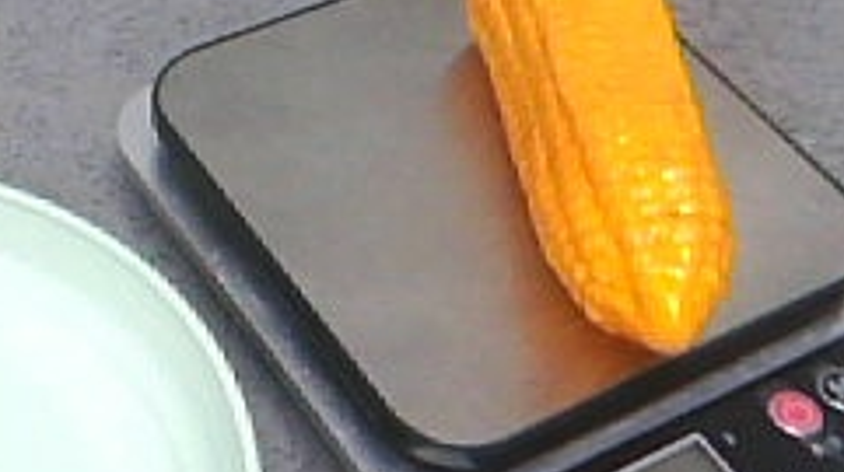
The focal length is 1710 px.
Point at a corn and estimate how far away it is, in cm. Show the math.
Pixel: (572, 19)
Opposite edges: (511, 146), (695, 91)
Size in the image = √((695 − 511)² + (146 − 91)²) = 192 px
Real size ≈ 4.3 cm
Distance = focal length × real size / size in the image = 1710 × 4.3 / 192 = 38.3 cm
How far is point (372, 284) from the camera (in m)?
0.387
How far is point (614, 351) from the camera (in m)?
0.379
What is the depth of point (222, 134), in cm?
41.5
